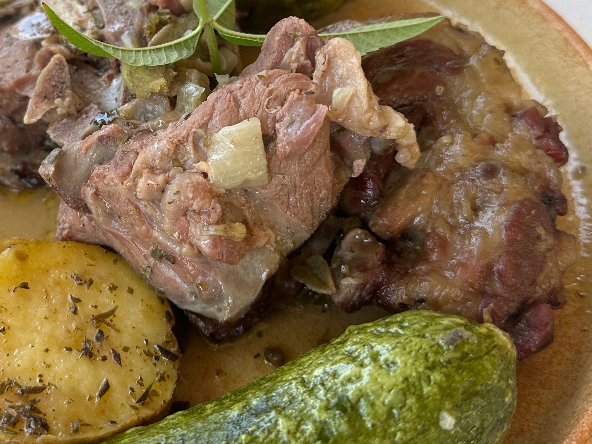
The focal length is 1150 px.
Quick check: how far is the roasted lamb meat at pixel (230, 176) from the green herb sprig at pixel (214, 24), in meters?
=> 0.050 metres
